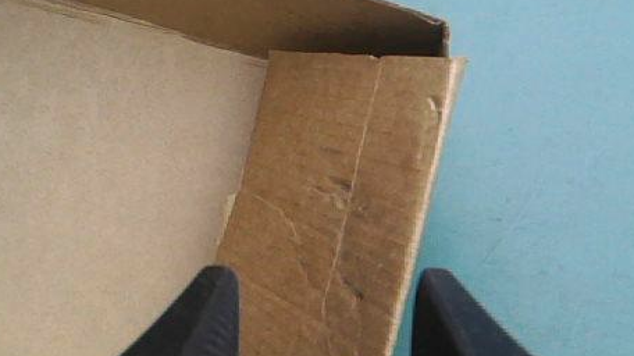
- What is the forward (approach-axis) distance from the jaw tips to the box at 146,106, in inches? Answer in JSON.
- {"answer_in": 7.1}
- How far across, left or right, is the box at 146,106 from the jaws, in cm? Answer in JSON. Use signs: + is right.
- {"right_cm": -7.6}
